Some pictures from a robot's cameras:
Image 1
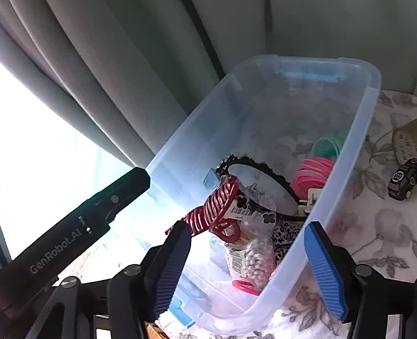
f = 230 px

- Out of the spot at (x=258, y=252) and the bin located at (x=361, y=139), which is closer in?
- the bin located at (x=361, y=139)
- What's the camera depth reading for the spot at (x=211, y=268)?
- roughly 0.333 m
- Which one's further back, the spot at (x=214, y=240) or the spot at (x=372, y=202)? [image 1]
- the spot at (x=214, y=240)
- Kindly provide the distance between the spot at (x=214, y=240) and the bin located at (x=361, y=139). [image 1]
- roughly 0.266 m
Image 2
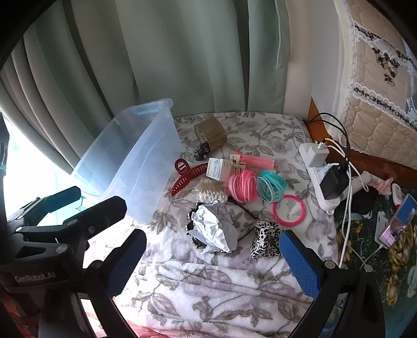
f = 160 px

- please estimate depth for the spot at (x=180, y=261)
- roughly 0.288 m
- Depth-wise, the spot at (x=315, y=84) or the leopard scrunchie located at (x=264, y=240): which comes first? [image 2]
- the leopard scrunchie located at (x=264, y=240)
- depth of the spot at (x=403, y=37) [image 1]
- roughly 0.210 m
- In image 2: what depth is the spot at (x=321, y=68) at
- roughly 0.247 m
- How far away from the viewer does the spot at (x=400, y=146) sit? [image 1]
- roughly 0.240 m
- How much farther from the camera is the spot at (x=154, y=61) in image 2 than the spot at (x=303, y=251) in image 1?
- 0.218 m
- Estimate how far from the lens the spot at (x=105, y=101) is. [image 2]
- roughly 0.429 m
